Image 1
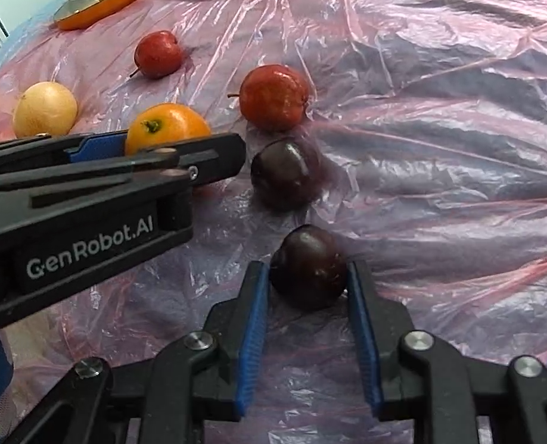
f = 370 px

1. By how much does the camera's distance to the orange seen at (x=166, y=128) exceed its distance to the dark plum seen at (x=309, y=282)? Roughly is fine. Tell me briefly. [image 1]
The orange seen at (x=166, y=128) is 1 in farther back.
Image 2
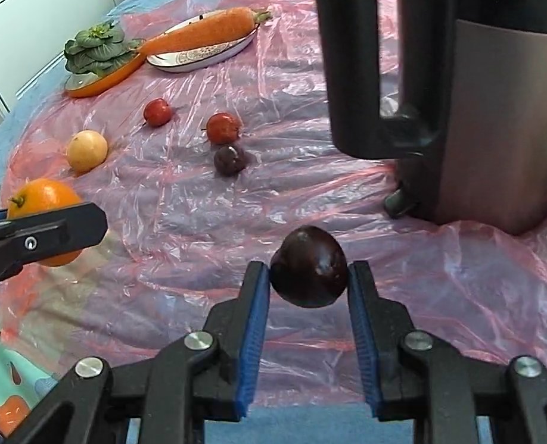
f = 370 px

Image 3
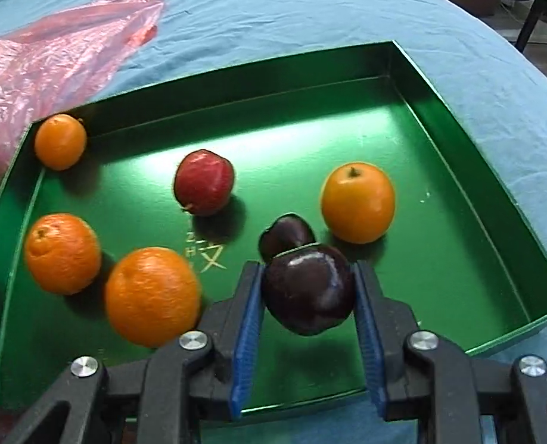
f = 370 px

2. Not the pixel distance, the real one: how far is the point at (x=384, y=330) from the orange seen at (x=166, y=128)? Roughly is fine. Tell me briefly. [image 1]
It comes to 4 in.
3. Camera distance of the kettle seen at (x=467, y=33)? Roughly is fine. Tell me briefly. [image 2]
The kettle seen at (x=467, y=33) sits about 5 in away.
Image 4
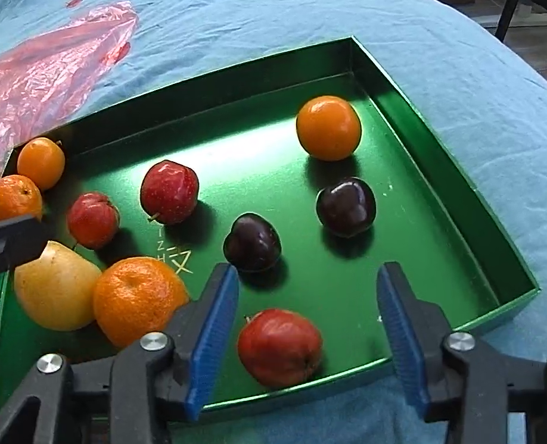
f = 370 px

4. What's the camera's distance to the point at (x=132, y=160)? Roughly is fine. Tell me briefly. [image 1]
It's about 4 in away.
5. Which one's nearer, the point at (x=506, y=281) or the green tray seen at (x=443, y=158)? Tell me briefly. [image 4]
That would be the point at (x=506, y=281).
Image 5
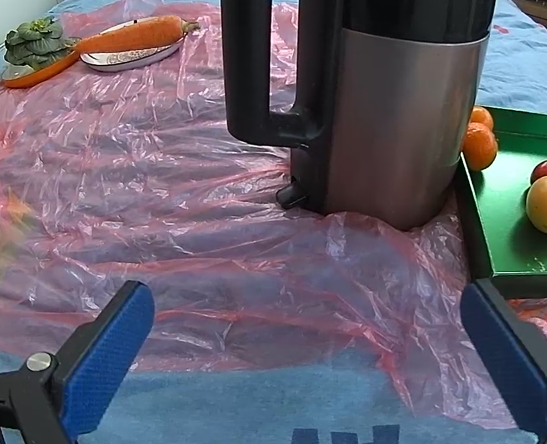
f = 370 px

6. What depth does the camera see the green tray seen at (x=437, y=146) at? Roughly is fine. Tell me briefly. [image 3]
That's 8 in.
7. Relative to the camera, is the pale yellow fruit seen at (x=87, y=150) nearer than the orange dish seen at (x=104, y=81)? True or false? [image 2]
True.
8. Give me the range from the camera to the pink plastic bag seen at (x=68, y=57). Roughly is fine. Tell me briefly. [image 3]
Approximately 14 in.
